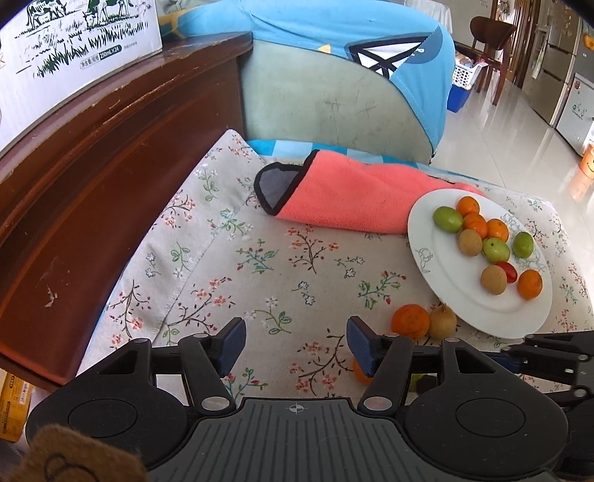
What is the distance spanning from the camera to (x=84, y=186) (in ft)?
0.529

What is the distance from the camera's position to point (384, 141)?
0.392m

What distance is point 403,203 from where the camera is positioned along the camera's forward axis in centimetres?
29.1

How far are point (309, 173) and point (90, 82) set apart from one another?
250 millimetres

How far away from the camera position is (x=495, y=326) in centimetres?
20.3

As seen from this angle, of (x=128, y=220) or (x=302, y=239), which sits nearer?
(x=128, y=220)

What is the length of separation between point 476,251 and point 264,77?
0.378 m

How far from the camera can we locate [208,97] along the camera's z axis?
0.950 ft

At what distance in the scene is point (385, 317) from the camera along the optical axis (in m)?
0.226

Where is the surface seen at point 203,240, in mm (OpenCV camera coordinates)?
(-100, -17, 282)

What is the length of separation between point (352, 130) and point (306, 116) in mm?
74

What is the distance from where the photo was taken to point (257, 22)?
11.37 inches

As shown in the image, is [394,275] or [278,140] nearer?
[394,275]

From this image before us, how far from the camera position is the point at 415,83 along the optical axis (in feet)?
0.993

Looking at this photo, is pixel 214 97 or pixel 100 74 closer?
pixel 100 74

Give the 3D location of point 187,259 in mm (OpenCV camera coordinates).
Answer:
(-111, 3, 264)

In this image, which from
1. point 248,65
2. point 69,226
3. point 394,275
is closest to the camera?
point 69,226

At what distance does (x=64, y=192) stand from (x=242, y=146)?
25.7 centimetres

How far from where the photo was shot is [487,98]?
5.780 feet

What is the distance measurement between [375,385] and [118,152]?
0.796ft

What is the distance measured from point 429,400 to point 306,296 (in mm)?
187

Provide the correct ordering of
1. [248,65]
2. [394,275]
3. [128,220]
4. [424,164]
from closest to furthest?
[128,220] < [394,275] < [248,65] < [424,164]

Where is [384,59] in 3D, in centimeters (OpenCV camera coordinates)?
(11.6, -26.4, 29.0)
